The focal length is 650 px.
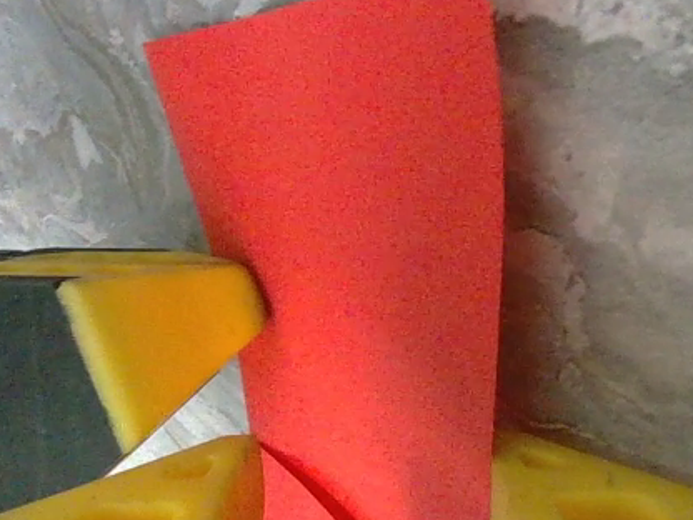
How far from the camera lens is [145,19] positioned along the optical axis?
0.14 m

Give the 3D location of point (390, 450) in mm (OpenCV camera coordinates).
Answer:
(8, 34, 120)

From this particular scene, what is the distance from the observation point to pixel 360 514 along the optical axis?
139mm

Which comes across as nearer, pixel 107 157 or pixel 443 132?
pixel 443 132

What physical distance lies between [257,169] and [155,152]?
5.4 cm

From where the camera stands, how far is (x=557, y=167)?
0.250 ft

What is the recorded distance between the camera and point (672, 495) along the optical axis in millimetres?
72

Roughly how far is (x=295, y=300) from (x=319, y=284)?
11 millimetres

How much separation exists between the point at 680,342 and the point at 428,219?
3.5 cm

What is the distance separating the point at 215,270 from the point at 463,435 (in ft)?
0.20

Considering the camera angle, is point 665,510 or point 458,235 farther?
point 458,235

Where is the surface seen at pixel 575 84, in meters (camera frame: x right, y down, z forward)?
(0.025, -0.019, 0.070)

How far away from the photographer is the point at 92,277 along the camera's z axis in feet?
0.40

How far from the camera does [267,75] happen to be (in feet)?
0.36

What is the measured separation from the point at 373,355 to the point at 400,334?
0.033ft

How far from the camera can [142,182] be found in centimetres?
17.9

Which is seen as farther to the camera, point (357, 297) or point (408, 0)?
point (357, 297)

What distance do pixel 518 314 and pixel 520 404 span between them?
15 mm

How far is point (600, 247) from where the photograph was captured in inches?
2.98

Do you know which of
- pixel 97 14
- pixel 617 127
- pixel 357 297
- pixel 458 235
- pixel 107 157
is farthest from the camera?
pixel 107 157

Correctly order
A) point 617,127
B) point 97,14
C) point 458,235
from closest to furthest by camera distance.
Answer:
1. point 617,127
2. point 458,235
3. point 97,14

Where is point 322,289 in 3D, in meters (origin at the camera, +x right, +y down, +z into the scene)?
(-0.004, 0.005, 0.120)

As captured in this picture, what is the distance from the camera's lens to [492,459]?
0.08 m
